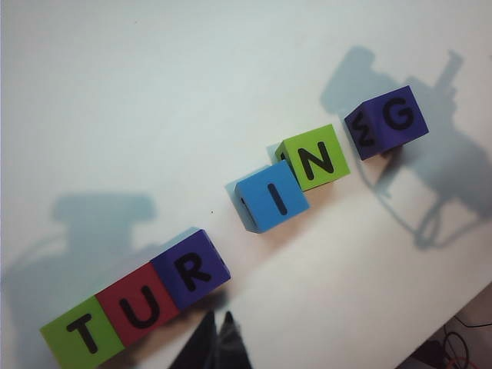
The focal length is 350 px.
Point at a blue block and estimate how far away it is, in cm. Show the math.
Location: (270, 194)
Opposite edges: (247, 209), (297, 182)
Span in pixels = √((297 - 247)² + (209 - 182)²) = 57 px
True span ≈ 5.1 cm
Distance = focal length × true span / span in pixels = 350 × 5.1 / 57 = 31.3 cm
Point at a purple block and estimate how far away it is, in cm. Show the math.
Location: (192, 268)
Opposite edges: (164, 285), (218, 253)
Span in pixels = √((218 - 164)² + (285 - 253)²) = 63 px
True span ≈ 5.2 cm
Distance = focal length × true span / span in pixels = 350 × 5.2 / 63 = 28.9 cm
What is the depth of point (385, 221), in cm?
37.1
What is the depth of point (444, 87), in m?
0.40
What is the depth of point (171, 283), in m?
0.30
